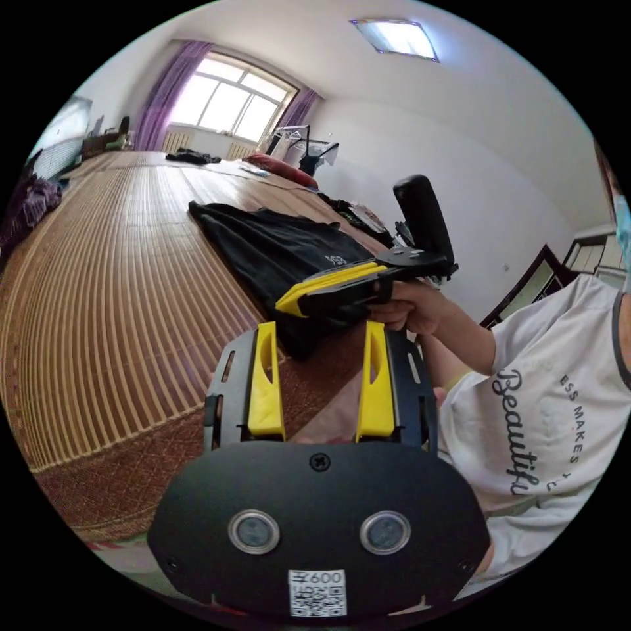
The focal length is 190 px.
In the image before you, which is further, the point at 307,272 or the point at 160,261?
the point at 307,272

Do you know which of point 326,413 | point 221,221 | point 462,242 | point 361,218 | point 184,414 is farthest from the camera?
point 462,242

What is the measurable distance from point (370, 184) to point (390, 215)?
0.936 m

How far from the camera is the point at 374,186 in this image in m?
3.544

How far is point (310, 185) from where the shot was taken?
2.170 meters

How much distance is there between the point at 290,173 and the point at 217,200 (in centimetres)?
183.5

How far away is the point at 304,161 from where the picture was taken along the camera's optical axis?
3287 mm

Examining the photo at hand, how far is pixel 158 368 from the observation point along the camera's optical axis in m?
0.196

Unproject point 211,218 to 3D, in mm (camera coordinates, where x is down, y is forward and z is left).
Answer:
(-313, 454, 327)

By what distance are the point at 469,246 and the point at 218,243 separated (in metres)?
4.280

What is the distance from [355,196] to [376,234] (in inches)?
133.88

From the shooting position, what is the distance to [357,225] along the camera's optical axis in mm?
1381

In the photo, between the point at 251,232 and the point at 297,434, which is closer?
the point at 297,434

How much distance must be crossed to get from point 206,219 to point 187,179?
70.8 cm

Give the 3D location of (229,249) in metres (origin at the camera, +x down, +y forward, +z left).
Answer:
(-0.182, 0.413, 0.228)

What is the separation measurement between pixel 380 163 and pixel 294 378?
16.418 feet

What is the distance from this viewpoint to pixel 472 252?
2818mm

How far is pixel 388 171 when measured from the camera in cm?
320.6

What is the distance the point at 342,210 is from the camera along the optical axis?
154.0cm

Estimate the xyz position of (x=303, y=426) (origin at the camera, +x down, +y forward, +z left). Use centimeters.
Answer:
(16.0, 25.5, 2.5)

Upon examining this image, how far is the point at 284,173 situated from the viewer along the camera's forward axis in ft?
6.025

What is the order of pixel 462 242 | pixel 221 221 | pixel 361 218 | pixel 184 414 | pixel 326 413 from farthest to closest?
pixel 462 242 → pixel 361 218 → pixel 221 221 → pixel 326 413 → pixel 184 414
